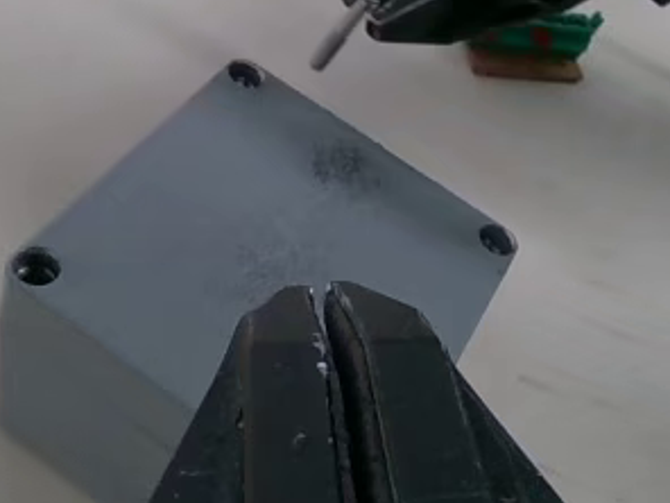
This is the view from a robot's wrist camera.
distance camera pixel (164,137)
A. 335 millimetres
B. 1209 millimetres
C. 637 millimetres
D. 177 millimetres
D
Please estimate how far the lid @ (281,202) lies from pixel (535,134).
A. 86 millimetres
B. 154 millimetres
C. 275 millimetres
B
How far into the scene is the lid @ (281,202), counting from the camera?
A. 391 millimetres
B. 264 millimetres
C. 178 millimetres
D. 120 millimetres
C
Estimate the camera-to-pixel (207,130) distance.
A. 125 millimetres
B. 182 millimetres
B
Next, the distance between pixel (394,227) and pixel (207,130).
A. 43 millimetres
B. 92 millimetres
A
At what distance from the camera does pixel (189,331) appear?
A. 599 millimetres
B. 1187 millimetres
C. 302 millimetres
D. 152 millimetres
D
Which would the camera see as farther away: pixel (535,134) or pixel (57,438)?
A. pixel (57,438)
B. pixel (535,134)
B
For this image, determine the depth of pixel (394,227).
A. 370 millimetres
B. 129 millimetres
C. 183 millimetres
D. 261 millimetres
C
